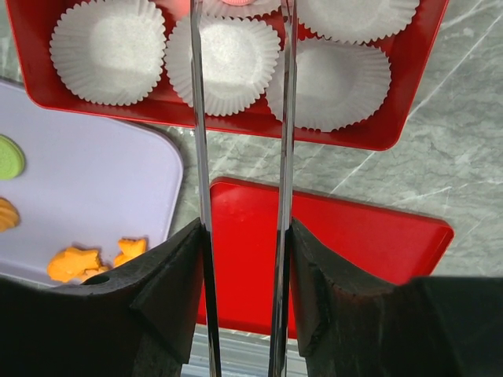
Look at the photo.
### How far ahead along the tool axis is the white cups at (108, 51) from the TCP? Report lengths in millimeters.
approx. 153 mm

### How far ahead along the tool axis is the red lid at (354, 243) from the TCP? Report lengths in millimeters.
approx. 80 mm

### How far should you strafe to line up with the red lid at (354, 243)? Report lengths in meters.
right: 0.106 m

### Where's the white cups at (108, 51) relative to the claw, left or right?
left

